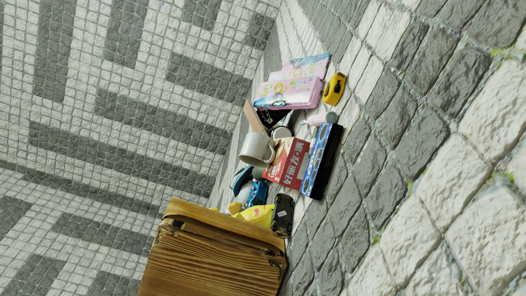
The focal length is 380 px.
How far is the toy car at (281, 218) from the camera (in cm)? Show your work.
Edges: (286, 194), (279, 237)
Actual size ≈ 9.8 cm
Size in pixels = √((286 - 279)² + (237 - 194)²) = 44 px
Distance from the camera = focal length · actual size / size in pixels = 380 · 9.8 / 44 = 84.6 cm
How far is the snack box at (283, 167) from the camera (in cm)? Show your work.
Edges: (295, 137), (279, 184)
Actual size ≈ 12.5 cm
Size in pixels = √((295 - 279)² + (184 - 137)²) = 50 px
Distance from the camera = focal length · actual size / size in pixels = 380 · 12.5 / 50 = 95.0 cm
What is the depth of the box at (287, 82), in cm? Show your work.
Edges: (254, 106), (330, 53)
Actual size ≈ 25.3 cm
Size in pixels = √((330 - 254)² + (106 - 53)²) = 93 px
Distance from the camera = focal length · actual size / size in pixels = 380 · 25.3 / 93 = 103.4 cm
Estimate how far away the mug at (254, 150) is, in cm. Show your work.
Edges: (264, 132), (251, 165)
Actual size ≈ 9.0 cm
Size in pixels = √((264 - 251)² + (165 - 132)²) = 35 px
Distance from the camera = focal length · actual size / size in pixels = 380 · 9.0 / 35 = 97.7 cm
